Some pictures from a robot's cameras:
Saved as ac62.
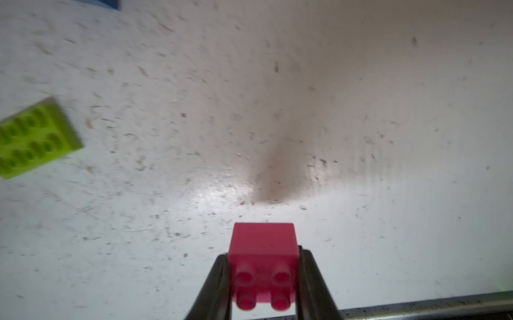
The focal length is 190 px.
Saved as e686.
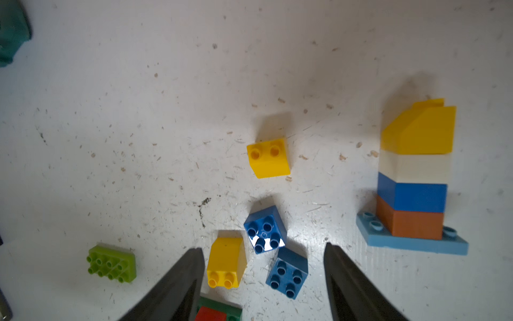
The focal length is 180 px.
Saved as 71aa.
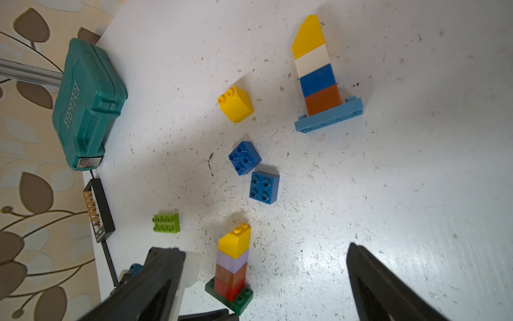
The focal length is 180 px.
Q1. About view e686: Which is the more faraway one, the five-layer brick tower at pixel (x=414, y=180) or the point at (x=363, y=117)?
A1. point at (x=363, y=117)

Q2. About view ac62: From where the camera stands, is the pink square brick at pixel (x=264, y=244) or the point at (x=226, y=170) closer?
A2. pink square brick at pixel (x=264, y=244)

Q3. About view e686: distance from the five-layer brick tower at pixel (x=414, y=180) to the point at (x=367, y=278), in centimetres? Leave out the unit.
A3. 9.5

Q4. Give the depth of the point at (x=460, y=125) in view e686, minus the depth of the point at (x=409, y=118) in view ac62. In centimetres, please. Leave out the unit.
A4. 2.5

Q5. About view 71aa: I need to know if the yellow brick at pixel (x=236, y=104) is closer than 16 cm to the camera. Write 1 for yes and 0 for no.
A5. 0

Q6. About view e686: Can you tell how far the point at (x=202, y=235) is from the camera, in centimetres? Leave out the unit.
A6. 20.8

